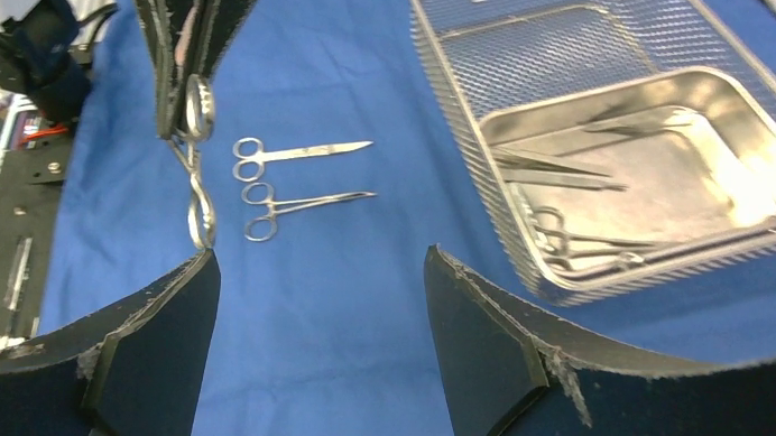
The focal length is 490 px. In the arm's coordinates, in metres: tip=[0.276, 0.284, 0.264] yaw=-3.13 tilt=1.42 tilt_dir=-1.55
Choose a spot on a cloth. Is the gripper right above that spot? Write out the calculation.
Cloth: at (322, 401)
Spot straight below the gripper: (345, 396)
Error right in the picture ~ -0.017 m
Error up in the picture ~ -0.004 m
Picture right, in the arm's axes = (cos(yaw), sin(yaw)) = (cos(-3.13), sin(-3.13)) = (-1.000, -0.012)
Picture up, in the arm's axes = (-sin(yaw), cos(yaw)) = (0.012, -1.000)
Move = error right * picture right + error up * picture up = -0.017 * (-1.000, -0.012) + (-0.004) * (0.012, -1.000) = (0.017, 0.004) m
Goal = tip + move = (0.276, 0.284) + (0.017, 0.004) = (0.293, 0.288) m
Length of the move = sqrt(0.017**2 + 0.004**2) = 0.017 m
Lined up (within 0.02 m)? 0.017 < 0.02, so yes
